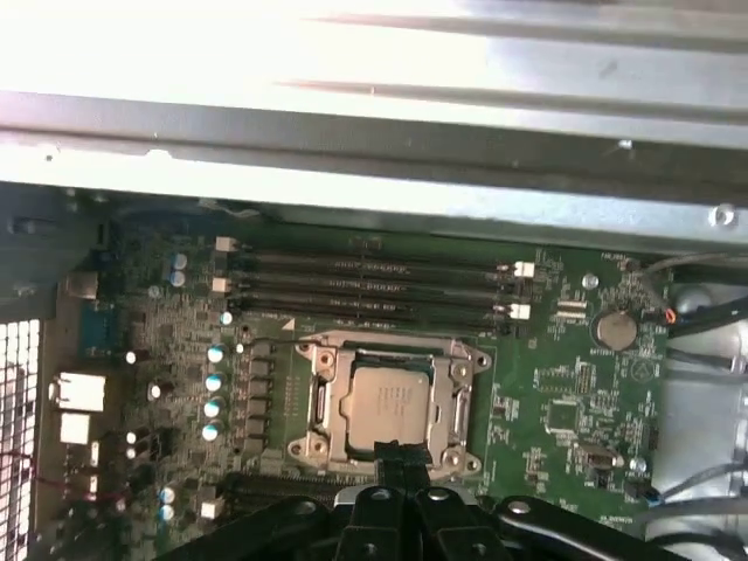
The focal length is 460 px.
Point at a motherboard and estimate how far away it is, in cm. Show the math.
Position in the image: (282, 347)
Opposite edges: (134, 389), (663, 352)
Size in pixels = √((663 − 134)² + (389 − 352)²) = 530 px
Actual size ≈ 28.9 cm
Depth = focal length × actual size ÷ size in pixels = 460 × 28.9 ÷ 530 = 25.1 cm
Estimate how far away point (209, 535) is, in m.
0.096
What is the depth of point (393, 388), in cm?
24.2
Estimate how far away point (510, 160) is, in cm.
9.3
